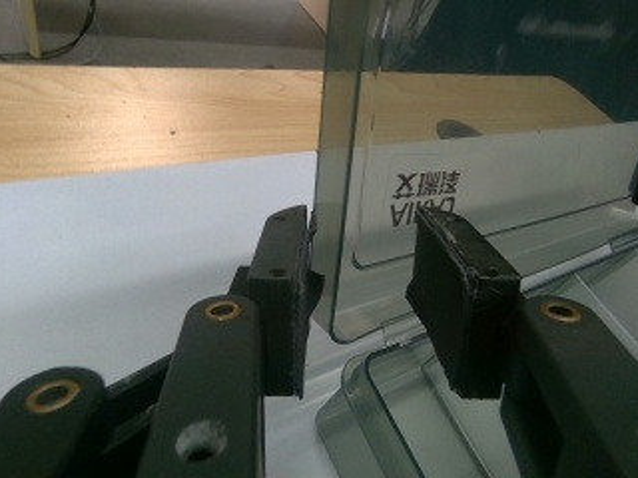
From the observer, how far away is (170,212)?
0.167 metres

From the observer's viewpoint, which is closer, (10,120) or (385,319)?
(385,319)

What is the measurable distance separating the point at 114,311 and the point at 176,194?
5.6cm

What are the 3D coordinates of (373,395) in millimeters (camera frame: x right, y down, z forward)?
(12, 35, 96)

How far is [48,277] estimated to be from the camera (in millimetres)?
135

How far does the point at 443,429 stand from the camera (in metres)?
0.145

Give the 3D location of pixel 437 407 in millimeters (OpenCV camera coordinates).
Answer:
(41, 58, 149)

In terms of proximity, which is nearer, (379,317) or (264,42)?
(379,317)

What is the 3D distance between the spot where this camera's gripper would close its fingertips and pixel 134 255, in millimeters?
83

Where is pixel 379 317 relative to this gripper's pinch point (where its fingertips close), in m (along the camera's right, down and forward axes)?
(0.006, 0.019, 0.004)

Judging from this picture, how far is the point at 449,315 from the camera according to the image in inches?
3.24

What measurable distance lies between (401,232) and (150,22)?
1674mm

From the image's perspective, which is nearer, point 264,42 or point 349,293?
point 349,293

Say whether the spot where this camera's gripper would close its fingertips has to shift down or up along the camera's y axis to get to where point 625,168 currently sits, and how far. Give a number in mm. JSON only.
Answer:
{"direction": "up", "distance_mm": 34}

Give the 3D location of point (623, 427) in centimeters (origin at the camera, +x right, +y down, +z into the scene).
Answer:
(3.5, 2.2, 5.0)

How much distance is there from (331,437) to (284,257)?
0.064 m

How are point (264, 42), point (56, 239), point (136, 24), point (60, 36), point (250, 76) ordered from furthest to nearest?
point (264, 42)
point (136, 24)
point (60, 36)
point (250, 76)
point (56, 239)

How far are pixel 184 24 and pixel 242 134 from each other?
60.97 inches

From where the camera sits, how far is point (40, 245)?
5.54 inches

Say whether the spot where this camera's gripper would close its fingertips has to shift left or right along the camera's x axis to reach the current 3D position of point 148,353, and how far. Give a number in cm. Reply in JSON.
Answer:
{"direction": "left", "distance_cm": 6.1}

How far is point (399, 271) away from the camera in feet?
0.386

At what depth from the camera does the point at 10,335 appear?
0.121m

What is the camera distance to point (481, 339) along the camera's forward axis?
0.248 feet

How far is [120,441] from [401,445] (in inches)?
2.26

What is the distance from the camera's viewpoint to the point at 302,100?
0.284 metres

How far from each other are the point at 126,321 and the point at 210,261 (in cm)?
3.6

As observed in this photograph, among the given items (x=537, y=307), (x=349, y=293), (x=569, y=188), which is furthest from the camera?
(x=569, y=188)
